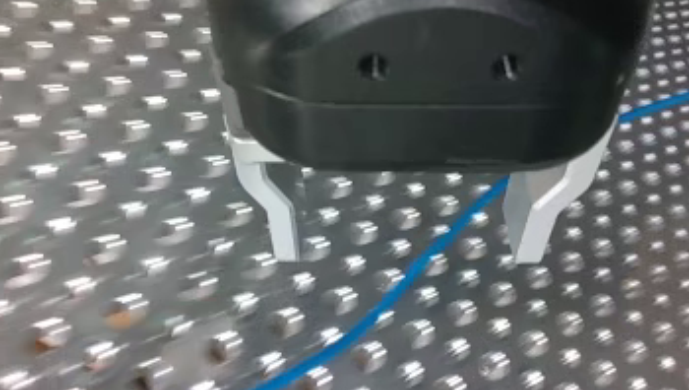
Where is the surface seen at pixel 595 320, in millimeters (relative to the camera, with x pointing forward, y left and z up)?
(222, -95, -47)

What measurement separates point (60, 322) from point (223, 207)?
0.059 meters

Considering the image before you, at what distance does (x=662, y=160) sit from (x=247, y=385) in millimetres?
238

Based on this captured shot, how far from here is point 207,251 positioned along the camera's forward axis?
0.606 ft

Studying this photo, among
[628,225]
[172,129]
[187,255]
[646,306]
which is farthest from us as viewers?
[628,225]

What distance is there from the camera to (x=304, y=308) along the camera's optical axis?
7.26 inches

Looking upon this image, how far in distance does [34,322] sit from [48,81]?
8.5 centimetres

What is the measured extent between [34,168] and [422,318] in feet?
0.420

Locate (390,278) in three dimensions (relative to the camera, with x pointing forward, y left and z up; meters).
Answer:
(0.202, -0.016, -0.028)

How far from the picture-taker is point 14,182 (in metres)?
0.177

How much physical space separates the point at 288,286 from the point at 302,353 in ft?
0.072

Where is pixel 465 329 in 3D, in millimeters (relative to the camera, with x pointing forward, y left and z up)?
(200, -41, -46)

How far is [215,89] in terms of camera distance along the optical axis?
22.4cm

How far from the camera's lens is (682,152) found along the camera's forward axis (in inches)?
12.07

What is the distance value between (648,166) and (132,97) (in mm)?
236

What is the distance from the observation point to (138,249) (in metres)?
0.178

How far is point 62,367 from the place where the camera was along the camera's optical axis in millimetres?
153

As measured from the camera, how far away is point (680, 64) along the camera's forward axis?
1.193ft

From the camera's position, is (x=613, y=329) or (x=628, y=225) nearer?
(x=613, y=329)

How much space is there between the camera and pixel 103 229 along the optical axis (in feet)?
0.583

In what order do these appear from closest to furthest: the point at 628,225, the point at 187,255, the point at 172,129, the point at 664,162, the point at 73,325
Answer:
the point at 73,325 < the point at 187,255 < the point at 172,129 < the point at 628,225 < the point at 664,162

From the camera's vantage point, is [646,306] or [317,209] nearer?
[317,209]
